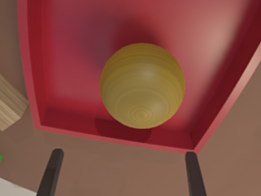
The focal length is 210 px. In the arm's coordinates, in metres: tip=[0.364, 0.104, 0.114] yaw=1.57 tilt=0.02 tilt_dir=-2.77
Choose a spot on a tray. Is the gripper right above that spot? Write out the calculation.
Tray: at (156, 14)
Going straight down, the gripper lands at: (125, 119)
Offset right in the image ≈ 0.017 m
Offset up in the image ≈ 0.046 m
Image right, in the arm's axes = (cos(yaw), sin(yaw)) = (cos(1.57), sin(1.57)) = (0.001, 1.000)
Image up, in the arm's axes = (-sin(yaw), cos(yaw)) = (-1.000, 0.001)
Move = offset right × image right + offset up × image up = 0.017 × (0.001, 1.000) + 0.046 × (-1.000, 0.001) = (-0.046, 0.017) m
Goal = tip + move = (0.364, 0.104) + (-0.046, 0.017) = (0.318, 0.121) m
Distance to move = √((-0.046)² + 0.017²) = 0.049 m
Lined up (within 0.02 m)? 0.049 ≥ 0.02, so no
